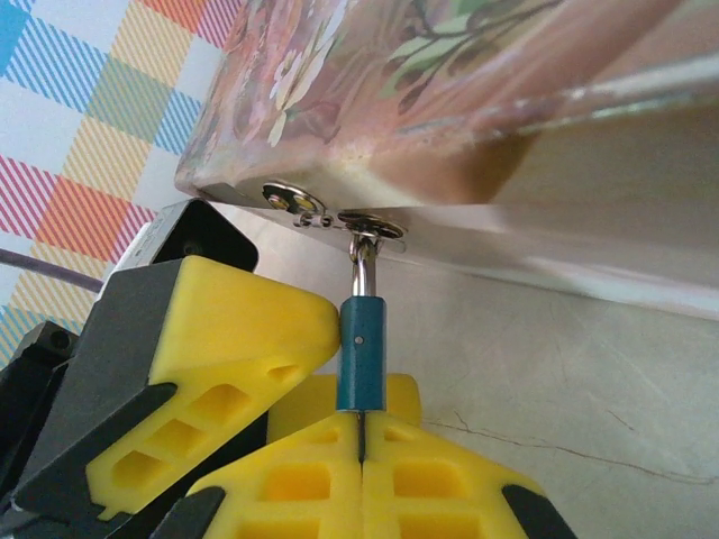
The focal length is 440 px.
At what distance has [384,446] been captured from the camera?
0.08 meters

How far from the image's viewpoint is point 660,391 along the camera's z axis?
0.10 m

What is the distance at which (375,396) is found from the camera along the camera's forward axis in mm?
90

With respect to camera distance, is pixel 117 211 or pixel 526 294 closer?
pixel 526 294

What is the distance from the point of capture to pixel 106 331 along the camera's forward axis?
0.335ft

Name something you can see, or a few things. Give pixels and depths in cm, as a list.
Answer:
- key (361, 432): 8.1 cm
- blue padlock (363, 350): 9.3 cm

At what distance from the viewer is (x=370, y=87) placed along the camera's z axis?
0.07m

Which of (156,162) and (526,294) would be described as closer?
(526,294)

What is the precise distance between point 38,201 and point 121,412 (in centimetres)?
59.8

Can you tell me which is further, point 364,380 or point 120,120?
point 120,120

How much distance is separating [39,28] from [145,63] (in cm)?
11.9

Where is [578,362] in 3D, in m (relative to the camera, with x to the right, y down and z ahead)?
(0.058, 0.023, 0.113)

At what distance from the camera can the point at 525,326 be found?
0.13m

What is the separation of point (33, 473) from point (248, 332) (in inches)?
1.85

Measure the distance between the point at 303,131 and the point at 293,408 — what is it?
3.57 inches

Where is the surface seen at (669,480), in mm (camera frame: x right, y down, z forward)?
(65, 43, 90)

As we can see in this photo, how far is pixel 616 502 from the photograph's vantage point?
96mm

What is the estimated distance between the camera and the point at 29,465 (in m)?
0.09
